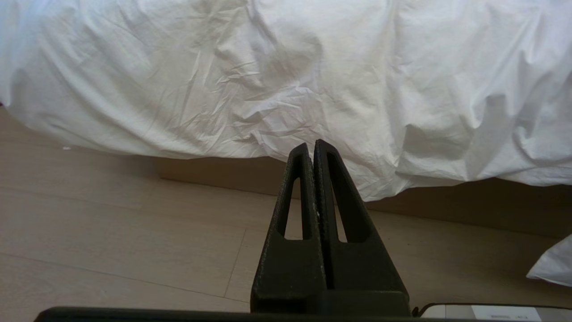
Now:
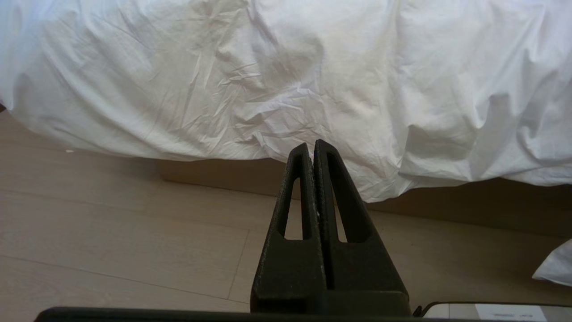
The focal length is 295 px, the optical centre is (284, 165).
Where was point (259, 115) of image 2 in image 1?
[257, 113]
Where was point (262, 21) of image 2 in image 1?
[261, 20]
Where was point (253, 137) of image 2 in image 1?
[251, 135]
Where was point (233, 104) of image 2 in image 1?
[231, 103]
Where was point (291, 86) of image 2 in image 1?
[290, 85]
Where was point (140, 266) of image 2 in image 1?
[137, 264]
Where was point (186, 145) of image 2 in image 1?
[184, 143]
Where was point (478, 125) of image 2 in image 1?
[474, 125]
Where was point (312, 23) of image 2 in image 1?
[311, 22]
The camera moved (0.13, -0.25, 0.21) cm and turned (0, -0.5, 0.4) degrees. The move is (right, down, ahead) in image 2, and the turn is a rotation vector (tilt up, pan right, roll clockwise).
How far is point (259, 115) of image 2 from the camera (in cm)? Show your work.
In image 1: (257, 113)
Lens distortion: small
With the camera's turn undone = (257, 113) rotated by (0, 0.5, -0.4) degrees = (259, 113)
Disparity in y = 113 − 115 = -2 px, too small to triangulate
Estimated depth ≈ 52.4 cm
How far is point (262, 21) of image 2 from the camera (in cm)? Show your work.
In image 1: (261, 20)
Lens distortion: small
With the camera's turn undone = (261, 20) rotated by (0, 0.5, -0.4) degrees = (263, 20)
Disparity in x = 263 − 262 = 1 px, too small to triangulate
Estimated depth ≈ 45.3 cm
